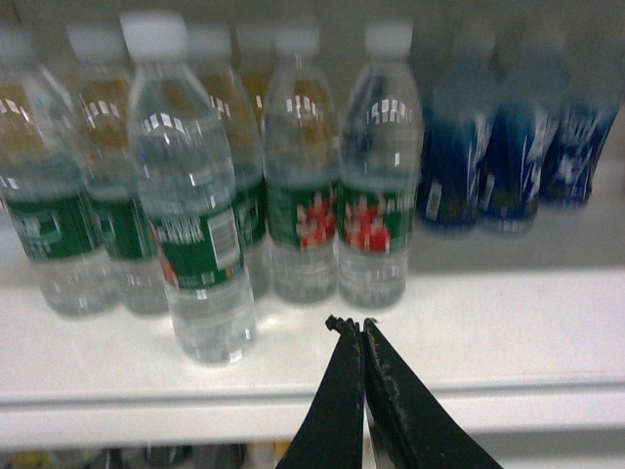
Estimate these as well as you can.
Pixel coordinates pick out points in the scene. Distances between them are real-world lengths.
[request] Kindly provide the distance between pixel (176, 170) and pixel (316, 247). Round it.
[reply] 14 cm
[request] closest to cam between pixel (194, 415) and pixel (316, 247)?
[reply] pixel (194, 415)
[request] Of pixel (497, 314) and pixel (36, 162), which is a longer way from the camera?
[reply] pixel (497, 314)
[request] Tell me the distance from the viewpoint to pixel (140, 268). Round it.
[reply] 31 cm
